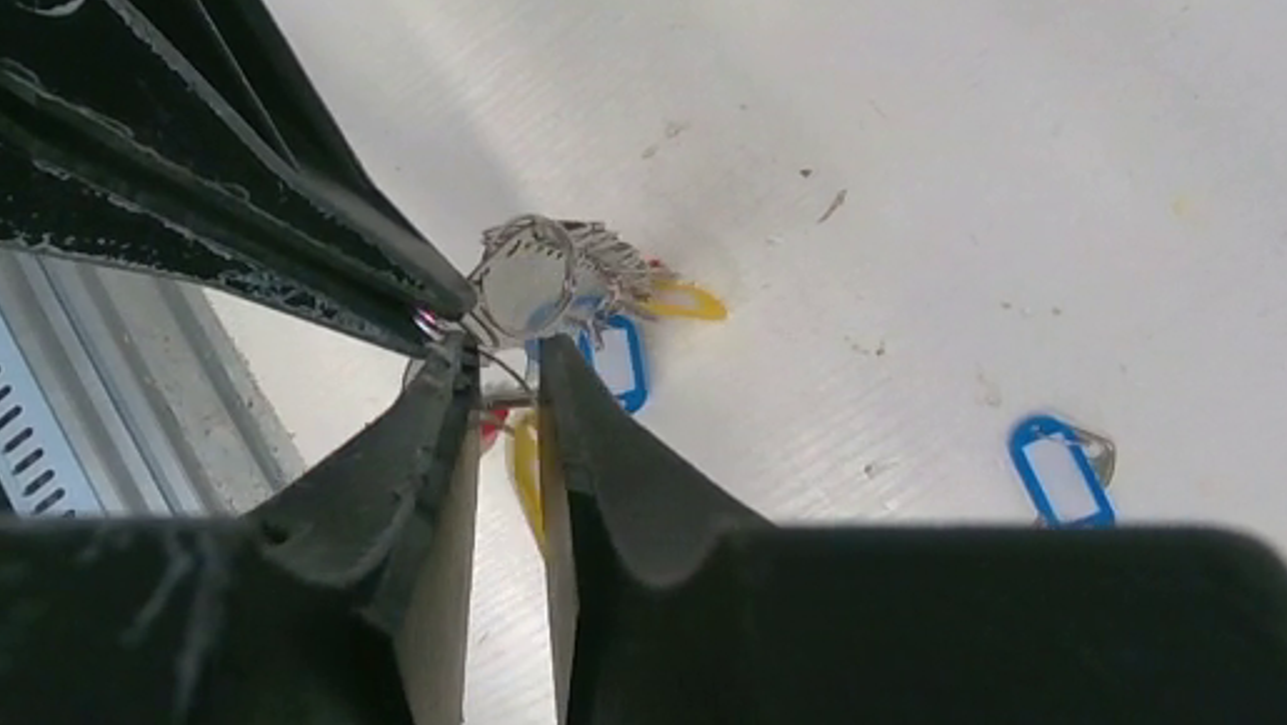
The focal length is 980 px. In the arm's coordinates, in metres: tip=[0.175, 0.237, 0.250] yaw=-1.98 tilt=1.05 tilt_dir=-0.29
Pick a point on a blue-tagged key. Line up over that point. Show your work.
Blue-tagged key: pixel (1060, 481)
Going straight down, the gripper lands at: (645, 376)
Gap right in the picture ≈ 0.144 m
Gap up in the picture ≈ -0.037 m
Picture right, in the arm's axes = (cos(yaw), sin(yaw)) = (cos(-1.98), sin(-1.98)) = (-0.398, -0.917)
Picture up, in the arm's axes = (-sin(yaw), cos(yaw)) = (0.917, -0.398)
Move = gap right · picture right + gap up · picture up = 0.144 · (-0.398, -0.917) + (-0.037) · (0.917, -0.398) = (-0.091, -0.117) m
Goal = tip + move = (0.175, 0.237) + (-0.091, -0.117) = (0.084, 0.120) m
Length of the move = √((-0.091)² + (-0.117)²) = 0.148 m
Lined up before moving (within 0.02 m)? 0.148 ≥ 0.02, so no
